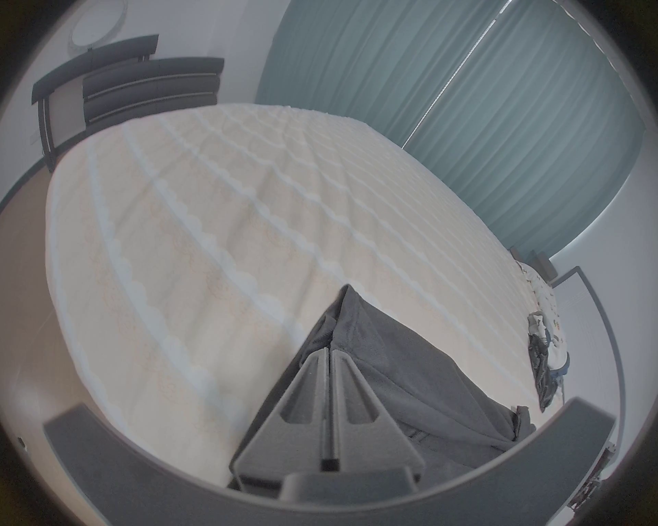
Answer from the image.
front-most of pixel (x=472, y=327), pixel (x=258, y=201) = pixel (x=258, y=201)
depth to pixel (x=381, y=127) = 46.7 inches
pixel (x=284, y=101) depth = 56.3 inches
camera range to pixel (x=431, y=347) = 6.9 inches
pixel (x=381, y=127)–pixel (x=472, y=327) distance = 60.6 inches
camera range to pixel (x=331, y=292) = 6.9 inches
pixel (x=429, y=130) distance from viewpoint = 40.7 inches
